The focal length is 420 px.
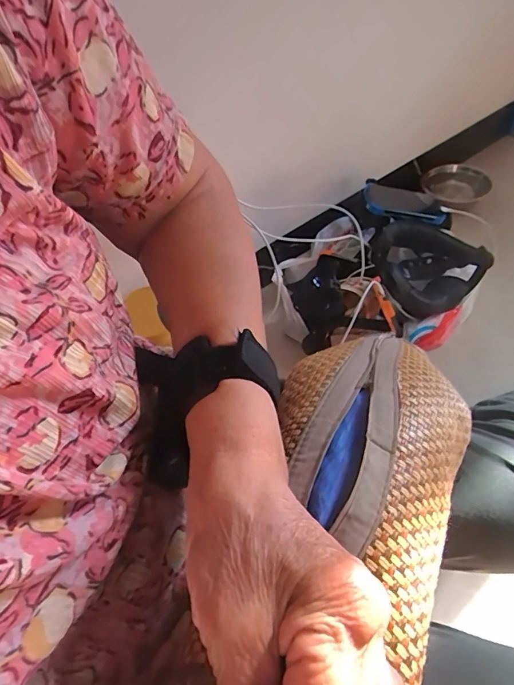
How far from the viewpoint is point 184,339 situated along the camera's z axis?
23.3 centimetres

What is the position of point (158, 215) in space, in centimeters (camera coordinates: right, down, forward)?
(-5.7, -7.3, 24.4)

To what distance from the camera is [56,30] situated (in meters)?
0.163

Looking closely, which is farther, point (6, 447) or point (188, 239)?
point (188, 239)

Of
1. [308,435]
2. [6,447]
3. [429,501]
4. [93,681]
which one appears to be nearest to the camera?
[6,447]

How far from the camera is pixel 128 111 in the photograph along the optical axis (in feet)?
0.656

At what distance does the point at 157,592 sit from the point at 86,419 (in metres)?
0.104

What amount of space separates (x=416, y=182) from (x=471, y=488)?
3.334 ft

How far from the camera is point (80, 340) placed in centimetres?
17.7

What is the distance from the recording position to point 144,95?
0.687 ft

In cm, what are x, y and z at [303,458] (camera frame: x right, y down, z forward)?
(2.6, 6.6, 23.9)

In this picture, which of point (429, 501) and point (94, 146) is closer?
point (94, 146)

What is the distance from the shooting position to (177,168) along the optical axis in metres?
0.236

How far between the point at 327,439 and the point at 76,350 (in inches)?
5.66

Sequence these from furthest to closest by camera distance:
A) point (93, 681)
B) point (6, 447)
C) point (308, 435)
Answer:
point (308, 435) → point (93, 681) → point (6, 447)

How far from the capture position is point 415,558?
206 mm

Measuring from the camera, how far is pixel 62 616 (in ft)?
0.560

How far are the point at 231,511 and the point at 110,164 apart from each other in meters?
0.170

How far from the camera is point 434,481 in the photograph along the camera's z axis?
0.233 meters

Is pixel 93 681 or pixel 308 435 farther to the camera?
pixel 308 435

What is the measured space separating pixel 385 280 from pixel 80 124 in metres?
0.630

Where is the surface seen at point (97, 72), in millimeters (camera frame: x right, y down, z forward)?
(-69, -118, 184)

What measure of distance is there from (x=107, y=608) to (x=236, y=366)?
0.130 m
